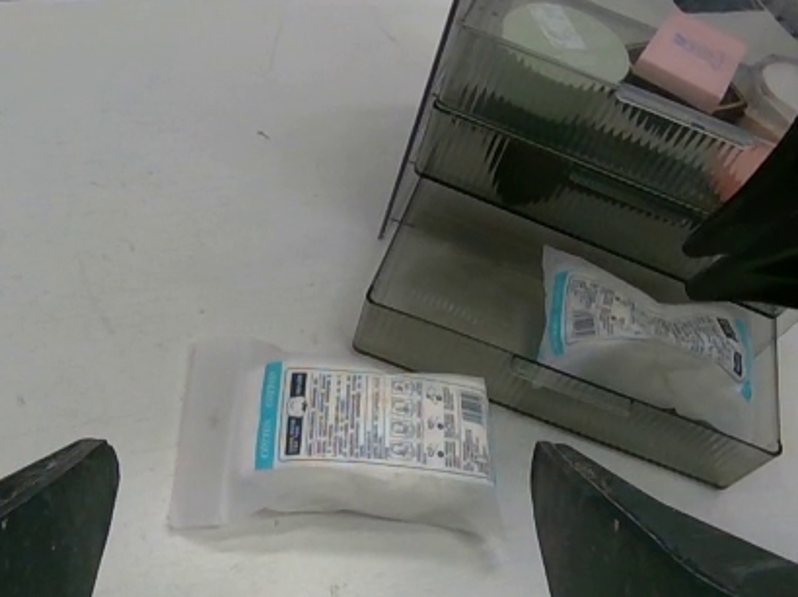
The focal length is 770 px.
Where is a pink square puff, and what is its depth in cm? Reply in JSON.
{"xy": [691, 51], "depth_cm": 44.4}
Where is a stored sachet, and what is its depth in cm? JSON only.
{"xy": [645, 329], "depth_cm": 44.5}
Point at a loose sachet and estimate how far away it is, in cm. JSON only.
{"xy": [343, 438], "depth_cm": 37.9}
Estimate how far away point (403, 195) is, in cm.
50.9
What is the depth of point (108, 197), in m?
0.49
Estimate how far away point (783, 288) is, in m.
0.33
